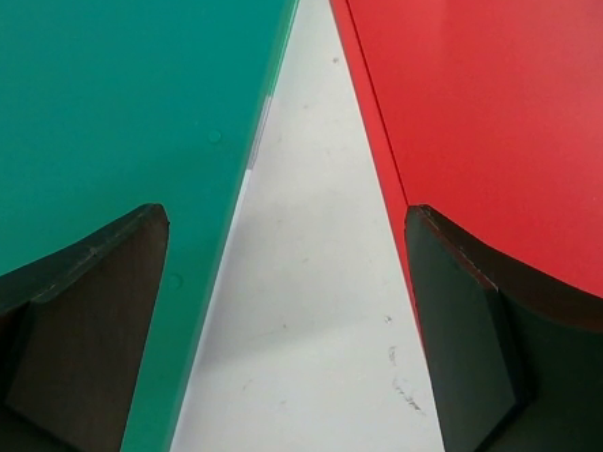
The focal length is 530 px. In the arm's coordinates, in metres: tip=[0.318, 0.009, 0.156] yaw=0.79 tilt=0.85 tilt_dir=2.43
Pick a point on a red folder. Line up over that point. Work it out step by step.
Red folder: at (546, 70)
Spot straight below the gripper: (318, 176)
Offset right in the picture ≈ 0.124 m
Offset up in the picture ≈ 0.058 m
Picture right, in the arm's axes = (cos(yaw), sin(yaw)) = (cos(0.79), sin(0.79)) = (0.704, 0.710)
Picture up, in the arm's axes = (-sin(yaw), cos(yaw)) = (-0.710, 0.704)
Move = offset right · picture right + offset up · picture up = 0.124 · (0.704, 0.710) + 0.058 · (-0.710, 0.704) = (0.046, 0.129) m
Goal = tip + move = (0.318, 0.009) + (0.046, 0.129) = (0.364, 0.138) m
Distance to move = √(0.046² + 0.129²) = 0.137 m
Lined up already (within 0.02 m)? 0.137 ≥ 0.02, so no
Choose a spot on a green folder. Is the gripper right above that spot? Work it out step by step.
Green folder: at (56, 97)
Spot straight below the gripper: (318, 176)
Offset right in the picture ≈ -0.150 m
Offset up in the picture ≈ 0.047 m
Picture right, in the arm's axes = (cos(yaw), sin(yaw)) = (cos(0.79), sin(0.79)) = (0.704, 0.710)
Picture up, in the arm's axes = (-sin(yaw), cos(yaw)) = (-0.710, 0.704)
Move = offset right · picture right + offset up · picture up = -0.150 · (0.704, 0.710) + 0.047 · (-0.710, 0.704) = (-0.139, -0.073) m
Goal = tip + move = (0.318, 0.009) + (-0.139, -0.073) = (0.179, -0.064) m
Distance to move = √((-0.139)² + (-0.073)²) = 0.157 m
Lined up (within 0.02 m)? 0.157 ≥ 0.02, so no
